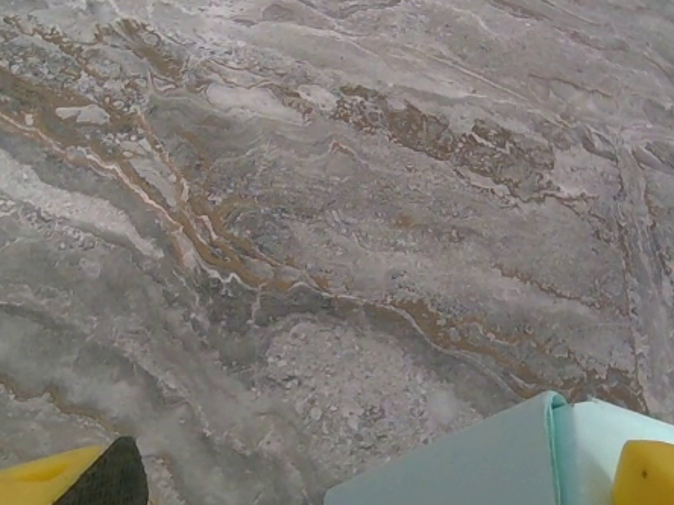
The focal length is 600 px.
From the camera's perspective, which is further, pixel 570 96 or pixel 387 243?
pixel 570 96

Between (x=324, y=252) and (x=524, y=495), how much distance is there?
0.133 metres

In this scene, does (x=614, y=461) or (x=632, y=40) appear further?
(x=632, y=40)

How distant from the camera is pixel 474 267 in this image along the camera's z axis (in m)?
0.244

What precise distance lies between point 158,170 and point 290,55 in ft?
0.288

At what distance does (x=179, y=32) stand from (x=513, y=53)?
0.188m

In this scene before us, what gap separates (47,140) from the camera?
196 mm

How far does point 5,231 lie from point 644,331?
259 millimetres

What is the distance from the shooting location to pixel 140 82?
221 millimetres

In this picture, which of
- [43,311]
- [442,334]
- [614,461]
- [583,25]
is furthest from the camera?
[583,25]

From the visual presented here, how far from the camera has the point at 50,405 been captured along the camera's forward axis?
0.161 metres

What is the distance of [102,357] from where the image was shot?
6.75 inches

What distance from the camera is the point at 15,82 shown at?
0.201 metres

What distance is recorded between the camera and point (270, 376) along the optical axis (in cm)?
18.8

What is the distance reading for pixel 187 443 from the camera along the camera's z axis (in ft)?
0.556

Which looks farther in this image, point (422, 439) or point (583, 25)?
point (583, 25)

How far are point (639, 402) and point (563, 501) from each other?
0.599ft

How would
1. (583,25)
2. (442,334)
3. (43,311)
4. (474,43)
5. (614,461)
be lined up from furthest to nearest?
1. (583,25)
2. (474,43)
3. (442,334)
4. (43,311)
5. (614,461)

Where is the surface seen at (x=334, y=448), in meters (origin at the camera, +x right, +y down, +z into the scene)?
(-0.001, 0.061, 0.185)

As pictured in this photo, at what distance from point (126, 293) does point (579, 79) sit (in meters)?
0.289

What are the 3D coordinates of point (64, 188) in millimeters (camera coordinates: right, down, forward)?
(-86, -20, 190)

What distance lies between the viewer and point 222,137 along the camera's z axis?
22.4 cm

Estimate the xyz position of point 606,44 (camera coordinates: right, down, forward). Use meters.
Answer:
(0.177, -0.137, 0.382)
